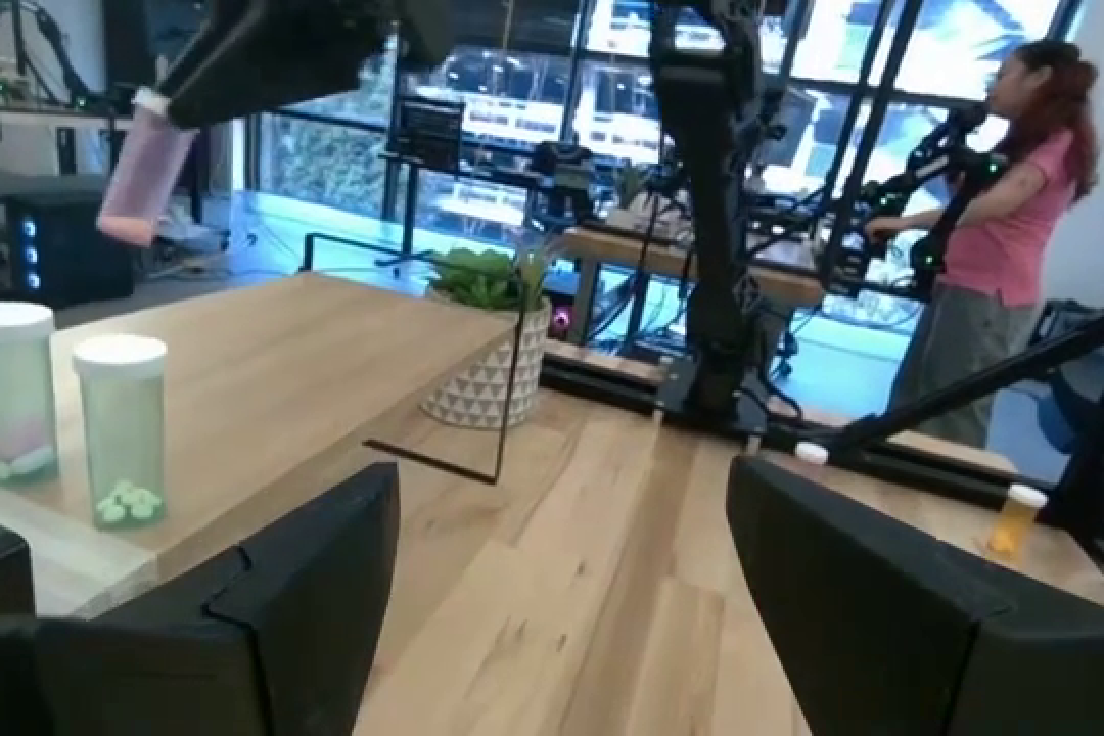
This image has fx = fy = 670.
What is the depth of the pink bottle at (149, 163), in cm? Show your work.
Actual span ≈ 5.8 cm
Opposite edges: (124, 239), (167, 109)
Span in the image = √((167 - 124)² + (239 - 109)²) = 137 px
Distance = focal length × actual span / span in the image = 670 × 5.8 / 137 = 28.4 cm
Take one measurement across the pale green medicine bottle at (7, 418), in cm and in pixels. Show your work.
Actual span ≈ 6.5 cm
Opposite edges: (4, 303), (10, 484)
Span in the image = √((10 - 4)² + (484 - 303)²) = 181 px
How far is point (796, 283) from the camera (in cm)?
185.4
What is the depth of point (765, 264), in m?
2.021
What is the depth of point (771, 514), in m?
0.092
